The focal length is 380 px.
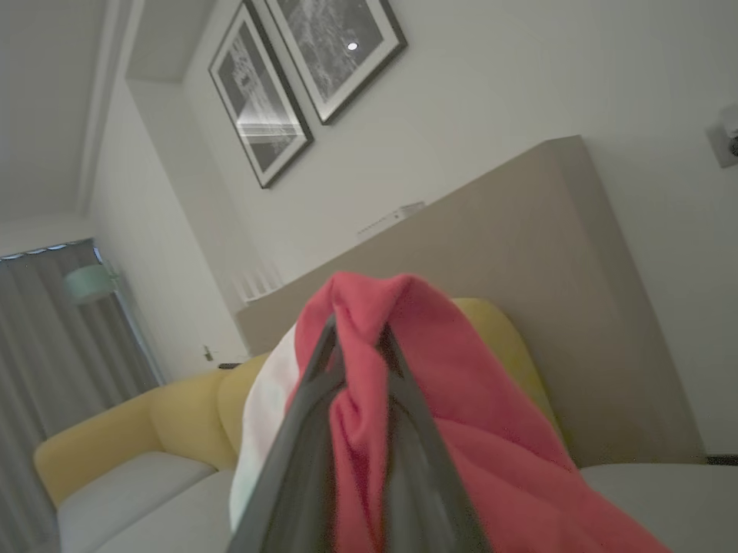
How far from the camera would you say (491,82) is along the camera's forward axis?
3.331ft

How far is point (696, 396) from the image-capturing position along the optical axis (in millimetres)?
896

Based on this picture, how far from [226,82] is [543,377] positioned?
1.748 meters

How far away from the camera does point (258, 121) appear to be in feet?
5.365

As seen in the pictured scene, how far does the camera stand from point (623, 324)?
0.732m

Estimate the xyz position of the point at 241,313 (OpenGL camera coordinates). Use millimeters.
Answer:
(-603, -177, -1749)

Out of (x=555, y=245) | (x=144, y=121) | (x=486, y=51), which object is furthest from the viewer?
(x=144, y=121)

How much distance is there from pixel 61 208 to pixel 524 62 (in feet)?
12.067

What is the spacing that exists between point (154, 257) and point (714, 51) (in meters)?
2.507

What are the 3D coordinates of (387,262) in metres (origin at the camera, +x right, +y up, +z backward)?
(0.053, 0.040, -1.071)

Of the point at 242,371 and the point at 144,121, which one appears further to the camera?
the point at 144,121

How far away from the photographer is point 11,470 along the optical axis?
2.398 metres

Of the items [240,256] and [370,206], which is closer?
[370,206]

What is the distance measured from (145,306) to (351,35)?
236.6 centimetres

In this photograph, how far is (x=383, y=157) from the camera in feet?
4.289

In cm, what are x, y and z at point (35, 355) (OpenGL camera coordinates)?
(-258.4, -60.8, -270.7)

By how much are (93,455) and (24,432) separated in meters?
0.893

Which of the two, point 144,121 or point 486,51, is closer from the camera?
point 486,51

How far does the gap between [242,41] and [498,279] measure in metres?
1.448

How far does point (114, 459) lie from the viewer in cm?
219.1

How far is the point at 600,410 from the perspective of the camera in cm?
79.0

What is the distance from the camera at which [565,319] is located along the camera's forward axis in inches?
31.20

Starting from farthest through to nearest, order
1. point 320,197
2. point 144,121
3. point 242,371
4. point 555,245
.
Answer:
point 144,121
point 320,197
point 242,371
point 555,245
